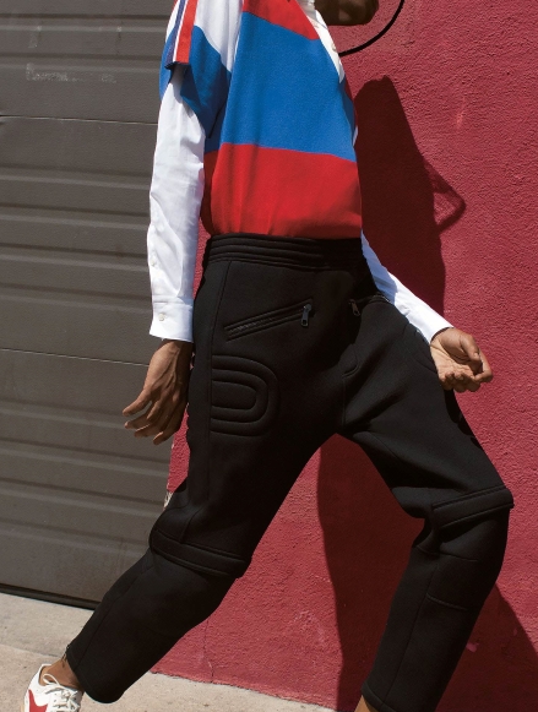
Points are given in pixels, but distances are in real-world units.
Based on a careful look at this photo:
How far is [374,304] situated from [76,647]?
1.08m

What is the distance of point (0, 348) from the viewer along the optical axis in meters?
3.97

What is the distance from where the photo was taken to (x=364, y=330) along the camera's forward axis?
2.77m

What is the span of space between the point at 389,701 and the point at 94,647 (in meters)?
0.69

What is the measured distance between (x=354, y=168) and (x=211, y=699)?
155cm

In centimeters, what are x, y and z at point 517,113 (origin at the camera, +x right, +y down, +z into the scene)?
(66, -64, 315)

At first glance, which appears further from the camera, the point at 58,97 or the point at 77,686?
the point at 58,97

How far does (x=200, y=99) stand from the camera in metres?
2.65

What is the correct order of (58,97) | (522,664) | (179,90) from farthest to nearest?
(58,97) → (522,664) → (179,90)

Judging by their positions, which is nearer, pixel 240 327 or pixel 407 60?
pixel 240 327

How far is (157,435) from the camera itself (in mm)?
2766

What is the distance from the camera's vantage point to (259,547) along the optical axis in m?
3.43

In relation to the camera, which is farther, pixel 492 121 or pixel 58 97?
pixel 58 97

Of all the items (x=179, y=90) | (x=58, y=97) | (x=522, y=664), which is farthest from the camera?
(x=58, y=97)

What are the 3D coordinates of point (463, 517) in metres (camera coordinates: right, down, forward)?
(0.43, 0.35, 2.64)

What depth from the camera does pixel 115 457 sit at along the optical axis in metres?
3.83

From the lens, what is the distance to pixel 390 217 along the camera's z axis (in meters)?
3.30

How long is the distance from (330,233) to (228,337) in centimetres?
33

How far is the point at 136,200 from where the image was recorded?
3.79 metres

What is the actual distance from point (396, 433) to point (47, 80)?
190 cm

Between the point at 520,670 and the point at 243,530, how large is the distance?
3.11ft

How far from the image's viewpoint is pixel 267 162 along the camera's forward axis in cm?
270

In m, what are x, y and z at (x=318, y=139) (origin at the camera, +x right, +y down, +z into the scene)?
(0.11, -0.50, 2.74)
